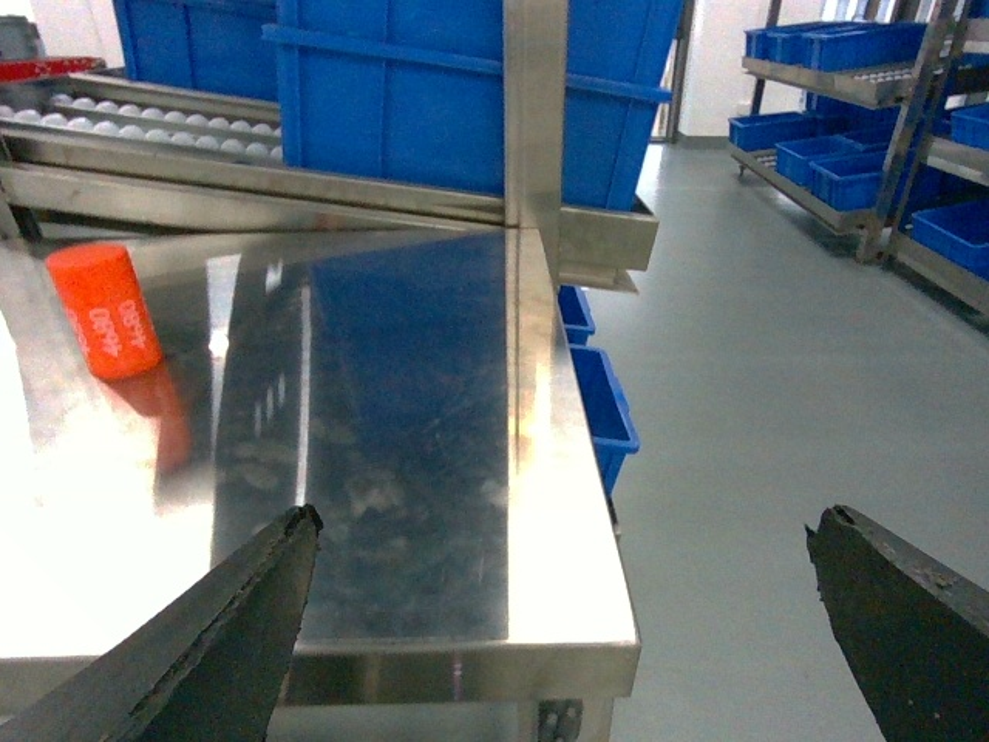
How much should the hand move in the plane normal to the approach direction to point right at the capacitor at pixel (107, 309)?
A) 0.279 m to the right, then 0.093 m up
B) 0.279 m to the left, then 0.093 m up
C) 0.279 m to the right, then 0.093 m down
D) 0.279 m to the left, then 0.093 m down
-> D)
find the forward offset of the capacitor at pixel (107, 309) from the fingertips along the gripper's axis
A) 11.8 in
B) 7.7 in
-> A)
